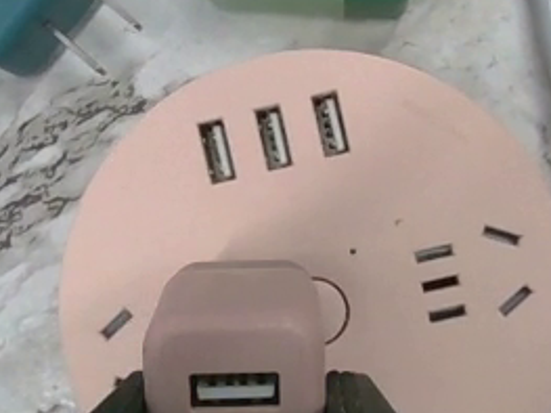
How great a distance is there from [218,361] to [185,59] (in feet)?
0.359

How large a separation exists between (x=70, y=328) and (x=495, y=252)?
0.090 m

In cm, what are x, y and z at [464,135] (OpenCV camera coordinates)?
(3.8, -1.4, 18.6)

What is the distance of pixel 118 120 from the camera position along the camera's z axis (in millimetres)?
219

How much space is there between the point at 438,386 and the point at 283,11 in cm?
9.0

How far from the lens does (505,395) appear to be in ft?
0.607

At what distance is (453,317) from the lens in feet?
0.609

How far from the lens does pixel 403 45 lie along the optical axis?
0.215 metres

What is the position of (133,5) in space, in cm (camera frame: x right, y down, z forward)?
(-3.4, -4.7, 21.9)

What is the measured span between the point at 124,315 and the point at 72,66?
6.6 centimetres

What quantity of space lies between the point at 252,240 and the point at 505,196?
0.053 m

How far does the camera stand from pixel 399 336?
0.186m

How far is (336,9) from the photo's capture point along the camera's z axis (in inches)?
7.82

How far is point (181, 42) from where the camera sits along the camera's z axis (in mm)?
218

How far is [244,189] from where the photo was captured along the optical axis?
0.617ft

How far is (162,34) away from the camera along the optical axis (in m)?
0.219

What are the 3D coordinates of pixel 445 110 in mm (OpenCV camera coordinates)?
(34, -19, 186)
